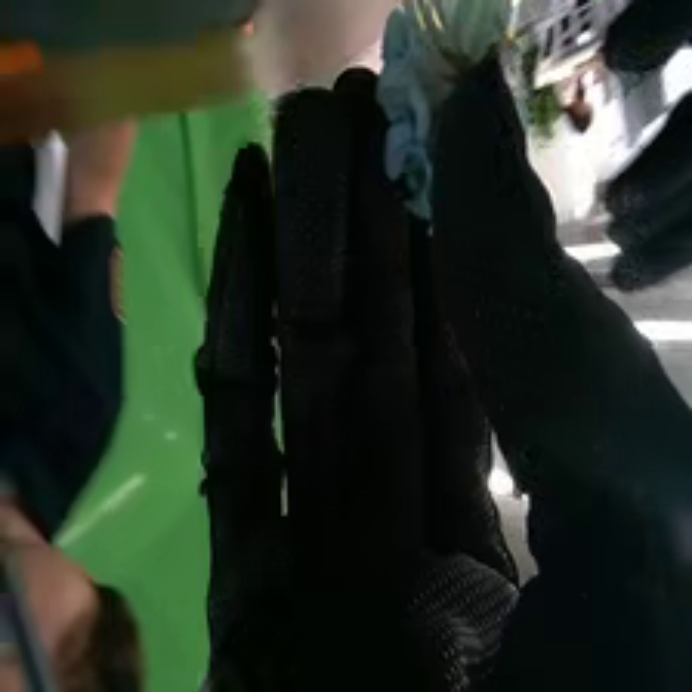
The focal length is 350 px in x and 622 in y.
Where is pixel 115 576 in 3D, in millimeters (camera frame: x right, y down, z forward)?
(-786, 440, 1164)

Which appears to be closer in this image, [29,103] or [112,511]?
[29,103]

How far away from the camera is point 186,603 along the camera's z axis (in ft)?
4.260

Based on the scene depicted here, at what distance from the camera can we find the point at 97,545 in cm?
112.6

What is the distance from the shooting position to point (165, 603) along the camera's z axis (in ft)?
4.116

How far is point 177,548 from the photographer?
127.6cm

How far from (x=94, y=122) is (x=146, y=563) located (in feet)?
3.767

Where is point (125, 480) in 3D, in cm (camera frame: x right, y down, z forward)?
(-75.4, 25.9, 116.5)

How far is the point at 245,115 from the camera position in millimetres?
1303

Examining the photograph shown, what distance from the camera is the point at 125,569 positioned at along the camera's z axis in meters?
1.180

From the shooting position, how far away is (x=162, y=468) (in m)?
1.235

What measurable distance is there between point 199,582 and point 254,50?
4.153ft

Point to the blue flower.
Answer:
(406, 131)

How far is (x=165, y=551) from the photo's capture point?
4.108ft

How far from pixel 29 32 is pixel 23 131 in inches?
4.19

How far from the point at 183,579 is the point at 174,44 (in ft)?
4.179

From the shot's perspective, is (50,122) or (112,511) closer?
(50,122)
